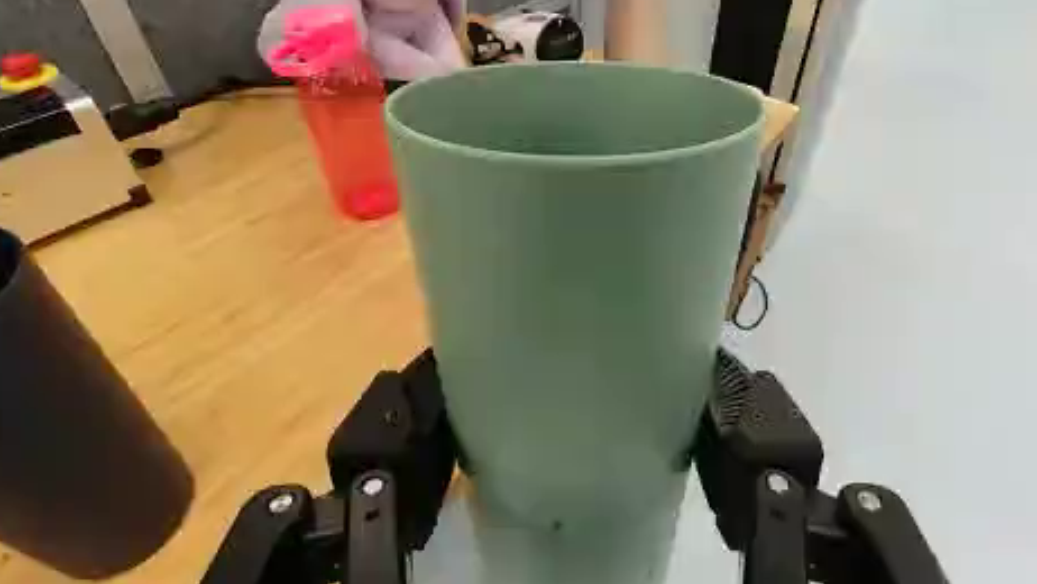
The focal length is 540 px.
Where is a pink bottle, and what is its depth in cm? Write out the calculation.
Location: (322, 55)
Edge pixels: (296, 10), (392, 211)
Apparent size = √((392 − 296)² + (211 − 10)²) = 223 px
Physical size ≈ 16.9 cm
Distance = focal length × physical size / apparent size = 540 × 16.9 / 223 = 40.9 cm
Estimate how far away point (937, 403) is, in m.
1.107
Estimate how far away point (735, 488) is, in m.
0.130
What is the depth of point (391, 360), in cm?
36.5
